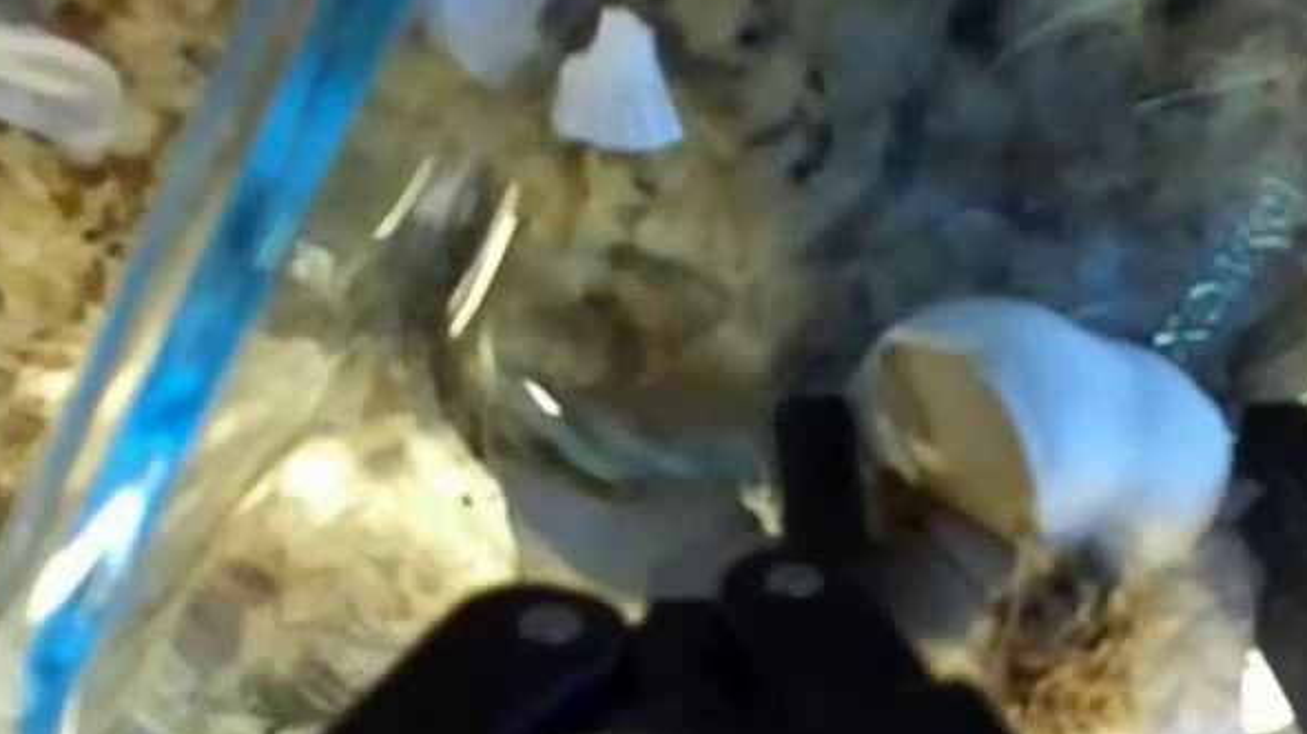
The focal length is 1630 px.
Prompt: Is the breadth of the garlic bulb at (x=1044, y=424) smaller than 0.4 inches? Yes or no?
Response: No.

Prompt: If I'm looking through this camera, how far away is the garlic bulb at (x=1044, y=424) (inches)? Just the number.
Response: 6

